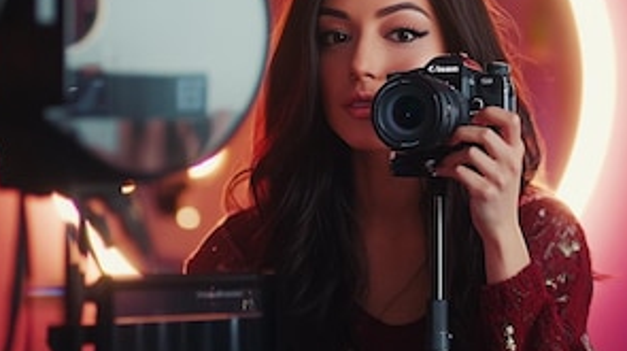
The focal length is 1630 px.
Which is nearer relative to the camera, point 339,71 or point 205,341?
point 205,341

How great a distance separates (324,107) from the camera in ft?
5.65

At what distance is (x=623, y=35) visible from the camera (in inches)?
114

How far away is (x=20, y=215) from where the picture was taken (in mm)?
870

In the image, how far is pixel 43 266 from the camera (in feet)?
8.85

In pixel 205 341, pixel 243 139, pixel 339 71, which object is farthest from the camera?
pixel 243 139

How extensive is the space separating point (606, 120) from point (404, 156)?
4.59ft

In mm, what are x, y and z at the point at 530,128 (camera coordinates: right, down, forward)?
(240, -52, 1803)

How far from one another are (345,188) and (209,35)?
893mm

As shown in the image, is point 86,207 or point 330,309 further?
point 330,309

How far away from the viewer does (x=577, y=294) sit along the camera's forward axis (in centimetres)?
168

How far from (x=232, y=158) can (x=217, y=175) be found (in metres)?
0.05

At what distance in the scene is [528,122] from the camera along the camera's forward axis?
181 centimetres

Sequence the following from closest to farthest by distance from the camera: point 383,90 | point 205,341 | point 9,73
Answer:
point 9,73, point 205,341, point 383,90

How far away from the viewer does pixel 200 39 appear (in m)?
0.87

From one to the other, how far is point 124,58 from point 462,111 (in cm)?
65

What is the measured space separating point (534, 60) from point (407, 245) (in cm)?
110

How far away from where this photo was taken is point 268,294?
1034 millimetres

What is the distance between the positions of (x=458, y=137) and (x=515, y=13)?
1295mm

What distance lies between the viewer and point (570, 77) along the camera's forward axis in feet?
9.13

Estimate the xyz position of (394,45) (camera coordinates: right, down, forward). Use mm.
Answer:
(83, -133, 1672)

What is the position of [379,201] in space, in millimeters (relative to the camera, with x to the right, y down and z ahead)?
(70, 27, 1746)

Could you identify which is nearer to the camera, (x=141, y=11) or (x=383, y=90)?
(x=141, y=11)
